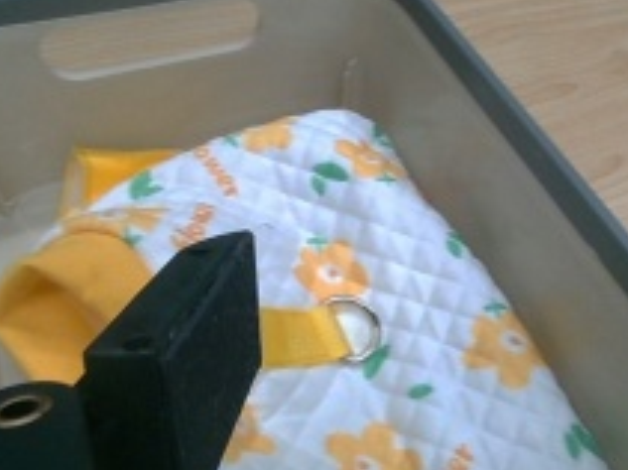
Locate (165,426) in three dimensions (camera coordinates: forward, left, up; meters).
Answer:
(0.071, 0.015, -0.020)

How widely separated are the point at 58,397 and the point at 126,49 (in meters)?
0.23

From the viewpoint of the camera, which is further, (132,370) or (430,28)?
(430,28)

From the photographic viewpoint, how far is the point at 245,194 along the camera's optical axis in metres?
0.24

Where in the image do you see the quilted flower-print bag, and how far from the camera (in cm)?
(406, 406), 20.5 cm

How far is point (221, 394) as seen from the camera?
0.08 metres

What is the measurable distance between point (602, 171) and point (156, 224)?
0.22 m

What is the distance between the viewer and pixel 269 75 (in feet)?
0.96

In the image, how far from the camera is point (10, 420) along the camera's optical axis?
0.07 metres

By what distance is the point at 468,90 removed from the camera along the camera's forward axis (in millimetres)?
224

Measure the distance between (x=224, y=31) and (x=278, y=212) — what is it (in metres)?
0.09

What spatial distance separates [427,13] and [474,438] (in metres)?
0.15

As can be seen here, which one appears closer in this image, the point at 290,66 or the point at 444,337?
the point at 444,337

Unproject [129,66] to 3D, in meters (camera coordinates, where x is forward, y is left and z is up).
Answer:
(0.269, 0.072, 0.067)

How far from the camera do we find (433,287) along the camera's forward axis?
223 millimetres

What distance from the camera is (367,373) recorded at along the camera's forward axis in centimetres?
21.8

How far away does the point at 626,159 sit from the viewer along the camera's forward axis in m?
0.31

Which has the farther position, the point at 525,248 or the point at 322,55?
the point at 322,55
